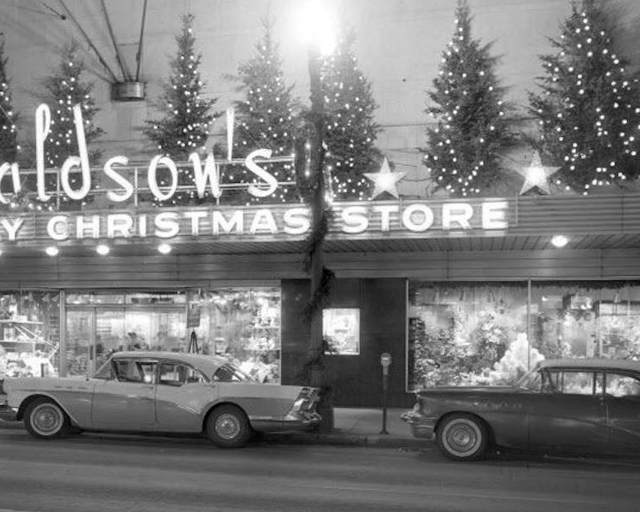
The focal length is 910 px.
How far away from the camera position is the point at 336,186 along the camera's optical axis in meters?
20.3

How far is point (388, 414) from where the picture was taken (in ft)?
61.4

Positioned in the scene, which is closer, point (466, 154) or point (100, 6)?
point (466, 154)

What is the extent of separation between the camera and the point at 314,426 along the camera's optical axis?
47.3ft

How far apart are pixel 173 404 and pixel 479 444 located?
4.73 m

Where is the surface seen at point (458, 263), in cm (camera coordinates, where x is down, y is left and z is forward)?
(17, -296, 1983)

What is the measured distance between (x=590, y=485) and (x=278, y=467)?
4003 mm

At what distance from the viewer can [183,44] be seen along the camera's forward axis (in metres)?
21.7

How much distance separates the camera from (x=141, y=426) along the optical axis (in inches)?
565

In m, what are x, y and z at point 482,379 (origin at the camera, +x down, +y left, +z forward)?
(2.66, -3.46, 19.75)

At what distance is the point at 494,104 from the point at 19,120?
12088mm

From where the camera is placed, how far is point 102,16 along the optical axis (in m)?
23.5

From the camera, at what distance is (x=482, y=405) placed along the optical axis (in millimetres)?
13074

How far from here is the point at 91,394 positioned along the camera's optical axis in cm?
1447

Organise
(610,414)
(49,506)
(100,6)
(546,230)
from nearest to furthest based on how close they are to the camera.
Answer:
1. (49,506)
2. (610,414)
3. (546,230)
4. (100,6)

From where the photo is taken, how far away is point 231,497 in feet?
32.7

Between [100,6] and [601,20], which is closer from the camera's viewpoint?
[601,20]

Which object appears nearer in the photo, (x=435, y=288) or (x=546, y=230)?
(x=546, y=230)

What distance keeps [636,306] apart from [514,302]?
2.40 meters

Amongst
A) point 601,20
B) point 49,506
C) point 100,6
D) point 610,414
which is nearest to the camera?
point 49,506

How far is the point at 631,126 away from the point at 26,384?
1321 cm

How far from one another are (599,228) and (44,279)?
12830 millimetres

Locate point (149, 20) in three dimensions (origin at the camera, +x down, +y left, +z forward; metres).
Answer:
(-6.06, 4.41, 23.29)
